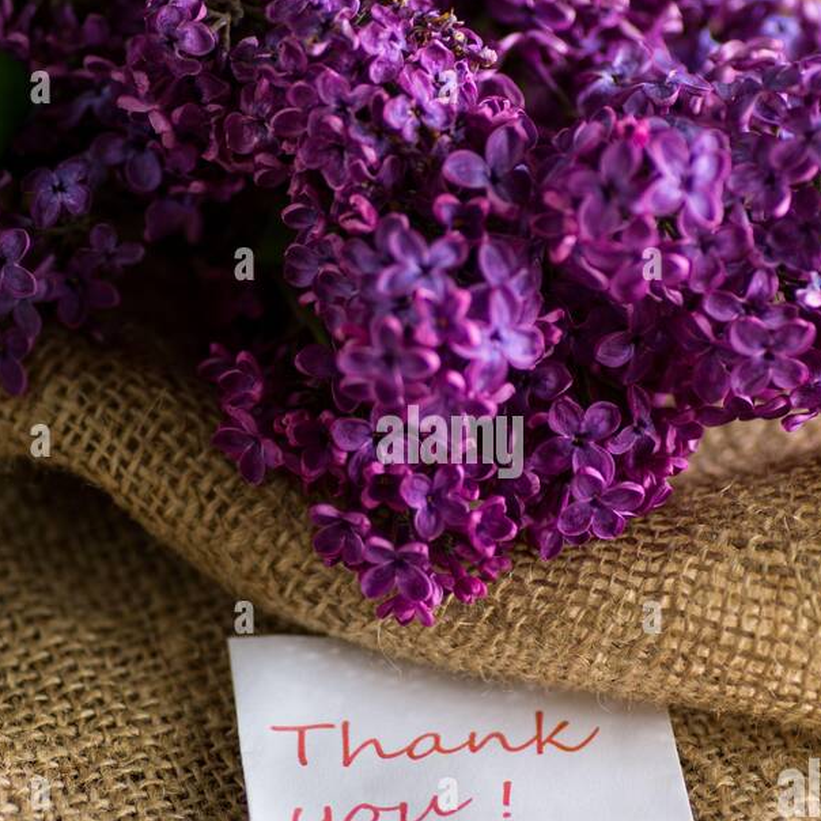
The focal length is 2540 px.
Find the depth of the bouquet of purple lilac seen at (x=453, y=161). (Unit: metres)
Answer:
I'd estimate 0.487 metres.
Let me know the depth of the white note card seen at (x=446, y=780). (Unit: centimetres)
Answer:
Maybe 54.9 centimetres.
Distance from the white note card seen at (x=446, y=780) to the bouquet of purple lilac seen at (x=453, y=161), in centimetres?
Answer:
Roughly 14.0 centimetres in a straight line.
